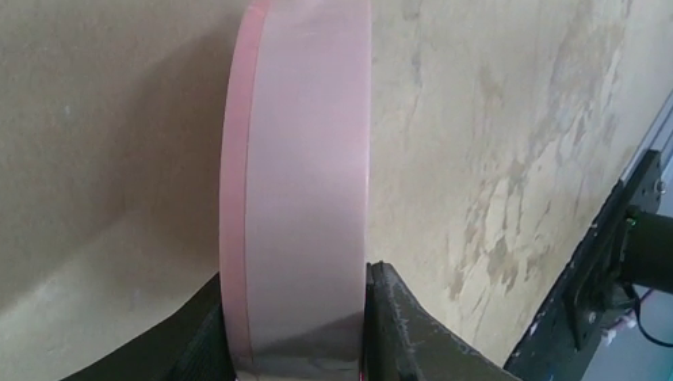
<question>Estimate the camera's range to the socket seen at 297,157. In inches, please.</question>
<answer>4.2 in</answer>
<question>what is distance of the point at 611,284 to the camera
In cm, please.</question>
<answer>48.4 cm</answer>
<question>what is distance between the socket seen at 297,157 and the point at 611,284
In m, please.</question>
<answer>0.453 m</answer>
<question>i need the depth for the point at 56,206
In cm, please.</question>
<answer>15.1 cm</answer>
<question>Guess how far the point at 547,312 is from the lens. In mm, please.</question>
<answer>423 mm</answer>
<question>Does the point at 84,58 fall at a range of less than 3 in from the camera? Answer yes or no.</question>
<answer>no</answer>
